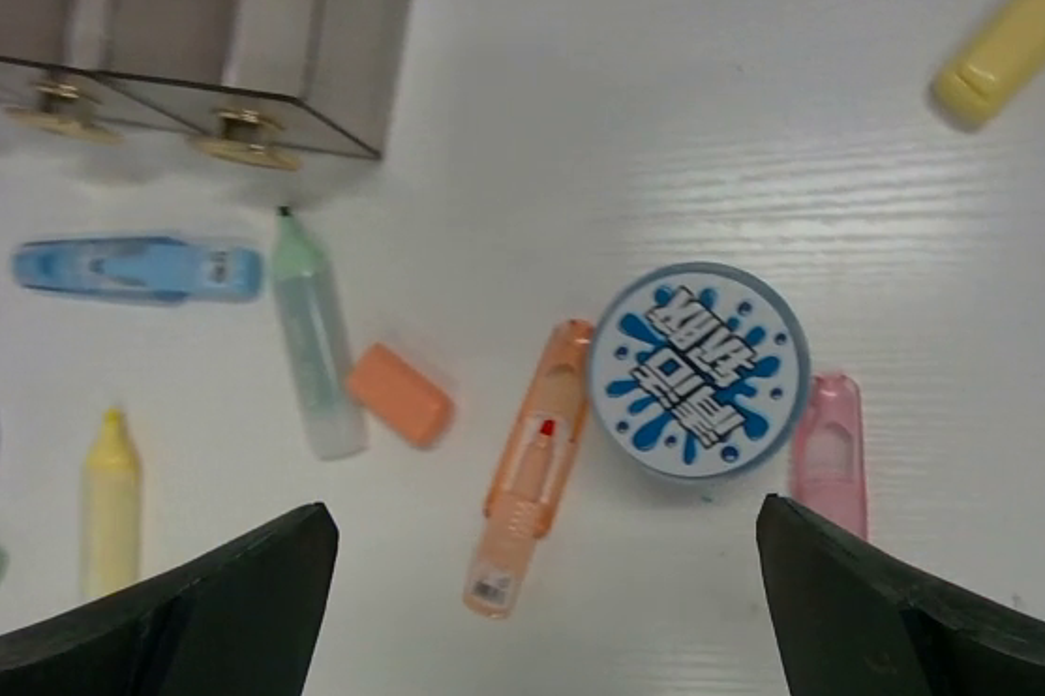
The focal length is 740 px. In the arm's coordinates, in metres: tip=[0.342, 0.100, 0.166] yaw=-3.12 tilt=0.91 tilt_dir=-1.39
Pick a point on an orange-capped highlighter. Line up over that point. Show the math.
Orange-capped highlighter: pixel (543, 439)
Where the gripper would land: (630, 480)
Offset right in the picture ≈ -0.032 m
Offset up in the picture ≈ 0.017 m
Picture right, in the arm's axes = (cos(yaw), sin(yaw)) = (cos(-3.12), sin(-3.12)) = (-1.000, -0.022)
Picture up, in the arm's axes = (-sin(yaw), cos(yaw)) = (0.022, -1.000)
Move = offset right × picture right + offset up × picture up = -0.032 × (-1.000, -0.022) + 0.017 × (0.022, -1.000) = (0.032, -0.016) m
New position = tip + move = (0.342, 0.100) + (0.032, -0.016) = (0.374, 0.084) m
Distance to move = √(0.032² + (-0.016)²) = 0.036 m
Lined up already (within 0.02 m)? 0.036 ≥ 0.02, so no
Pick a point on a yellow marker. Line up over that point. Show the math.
Yellow marker: pixel (1027, 32)
Where the gripper would land: (630, 480)
Offset right in the picture ≈ 0.137 m
Offset up in the picture ≈ 0.149 m
Picture right, in the arm's axes = (cos(yaw), sin(yaw)) = (cos(-3.12), sin(-3.12)) = (-1.000, -0.022)
Picture up, in the arm's axes = (-sin(yaw), cos(yaw)) = (0.022, -1.000)
Move = offset right × picture right + offset up × picture up = 0.137 × (-1.000, -0.022) + 0.149 × (0.022, -1.000) = (-0.134, -0.152) m
New position = tip + move = (0.342, 0.100) + (-0.134, -0.152) = (0.208, -0.052) m
Distance to move = √((-0.134)² + (-0.152)²) = 0.203 m
Lined up already (within 0.02 m)? 0.203 ≥ 0.02, so no
